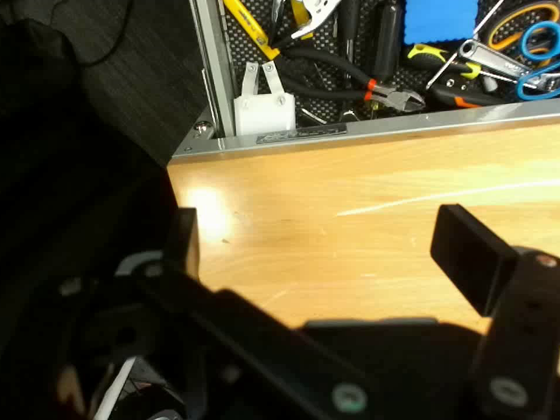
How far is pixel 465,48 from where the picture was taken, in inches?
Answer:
Looks like 20.5 inches.
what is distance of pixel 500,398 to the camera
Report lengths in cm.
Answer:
7.0 centimeters, roughly.
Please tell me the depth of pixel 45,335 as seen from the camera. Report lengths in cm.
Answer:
I'd estimate 8.5 centimeters.
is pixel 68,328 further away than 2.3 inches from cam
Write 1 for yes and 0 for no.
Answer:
1
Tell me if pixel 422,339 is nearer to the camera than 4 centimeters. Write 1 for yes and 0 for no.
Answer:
0
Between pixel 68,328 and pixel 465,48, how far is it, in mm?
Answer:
Just about 550 millimeters.
